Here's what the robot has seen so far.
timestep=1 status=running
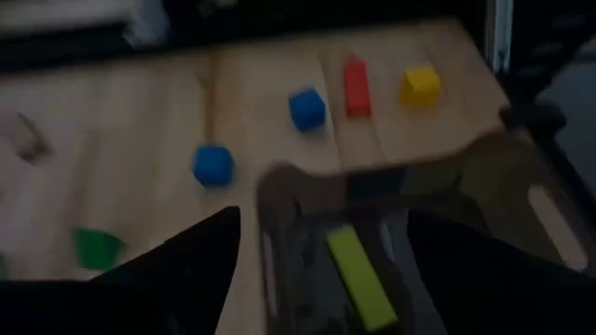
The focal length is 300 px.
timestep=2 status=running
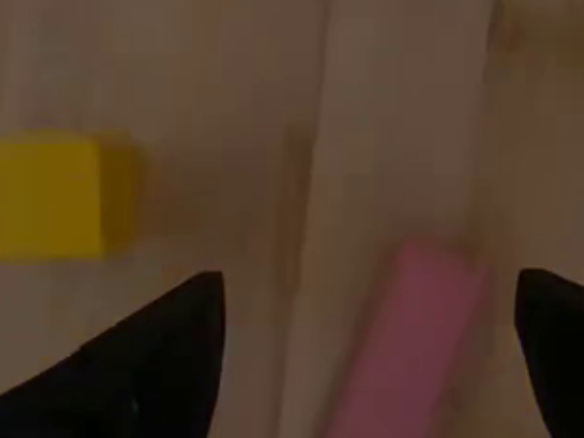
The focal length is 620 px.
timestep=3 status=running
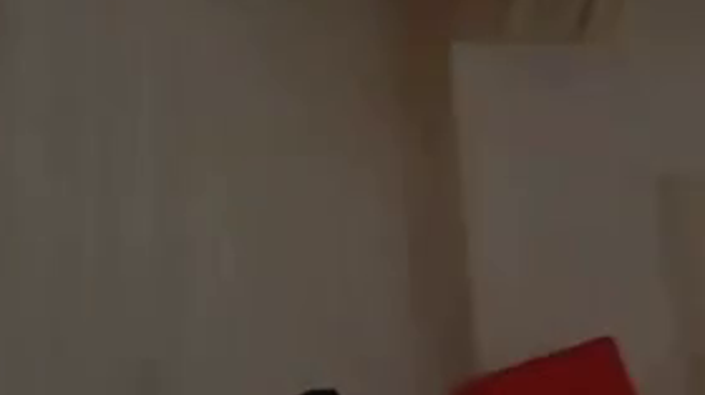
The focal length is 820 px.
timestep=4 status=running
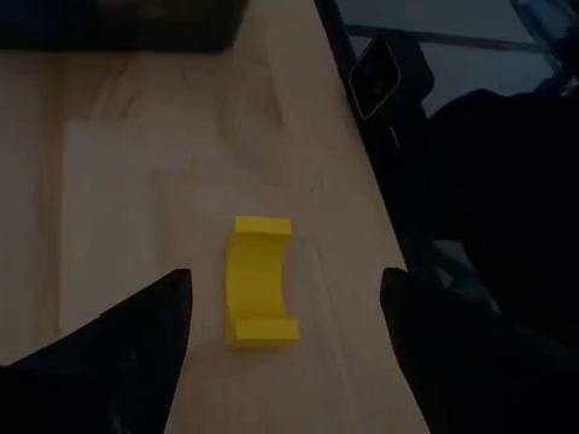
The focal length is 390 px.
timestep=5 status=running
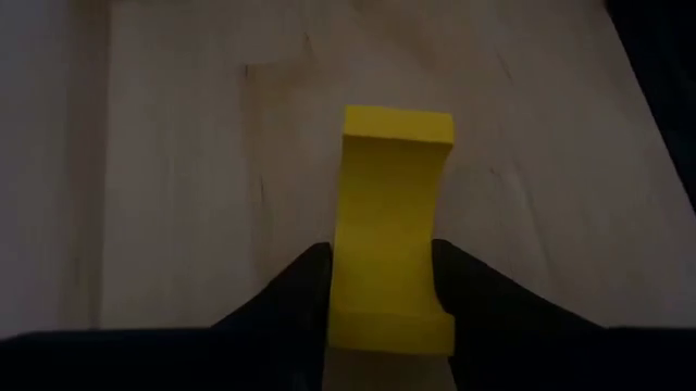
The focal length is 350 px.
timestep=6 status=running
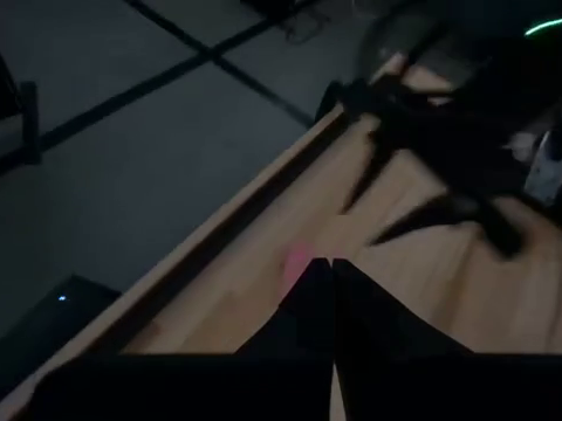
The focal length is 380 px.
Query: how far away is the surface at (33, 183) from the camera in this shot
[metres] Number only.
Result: 1.375
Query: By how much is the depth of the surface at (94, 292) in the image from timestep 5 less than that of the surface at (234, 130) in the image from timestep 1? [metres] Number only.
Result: 0.250
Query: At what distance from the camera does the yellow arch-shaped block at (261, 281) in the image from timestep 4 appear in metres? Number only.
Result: 0.201
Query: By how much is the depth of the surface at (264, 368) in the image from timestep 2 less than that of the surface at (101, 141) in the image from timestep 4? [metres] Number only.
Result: 0.033
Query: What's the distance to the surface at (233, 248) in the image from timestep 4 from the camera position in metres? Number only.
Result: 0.199
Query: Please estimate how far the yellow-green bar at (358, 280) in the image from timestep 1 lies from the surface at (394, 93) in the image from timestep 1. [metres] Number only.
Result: 0.221
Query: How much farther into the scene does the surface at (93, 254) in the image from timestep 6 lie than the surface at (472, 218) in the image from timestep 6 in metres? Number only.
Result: 0.983
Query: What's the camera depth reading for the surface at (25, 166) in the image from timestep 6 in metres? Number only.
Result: 1.404
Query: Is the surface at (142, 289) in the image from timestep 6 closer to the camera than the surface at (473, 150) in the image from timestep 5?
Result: no
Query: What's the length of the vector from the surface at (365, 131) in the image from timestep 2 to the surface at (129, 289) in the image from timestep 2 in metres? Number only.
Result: 0.085
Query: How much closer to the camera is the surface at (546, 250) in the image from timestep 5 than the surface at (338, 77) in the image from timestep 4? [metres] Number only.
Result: 0.210
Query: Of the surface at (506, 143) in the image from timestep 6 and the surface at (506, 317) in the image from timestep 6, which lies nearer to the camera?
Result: surface at (506, 143) in the image from timestep 6
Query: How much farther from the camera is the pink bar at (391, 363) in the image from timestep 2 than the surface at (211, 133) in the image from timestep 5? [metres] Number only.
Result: 0.072
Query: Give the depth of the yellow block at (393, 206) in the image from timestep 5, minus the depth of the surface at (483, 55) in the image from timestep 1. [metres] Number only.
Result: -0.276
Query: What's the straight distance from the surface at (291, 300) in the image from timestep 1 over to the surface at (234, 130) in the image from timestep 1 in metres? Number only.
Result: 0.190
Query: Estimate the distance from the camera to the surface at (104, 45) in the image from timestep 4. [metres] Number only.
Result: 0.244
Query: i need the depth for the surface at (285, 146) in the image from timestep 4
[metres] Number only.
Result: 0.263
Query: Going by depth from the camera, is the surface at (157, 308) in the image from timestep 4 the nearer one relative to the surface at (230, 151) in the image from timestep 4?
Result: yes
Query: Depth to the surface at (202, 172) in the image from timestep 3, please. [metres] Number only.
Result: 0.190
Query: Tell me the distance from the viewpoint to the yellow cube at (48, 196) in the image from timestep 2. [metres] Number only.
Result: 0.156
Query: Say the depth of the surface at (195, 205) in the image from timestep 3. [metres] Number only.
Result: 0.187
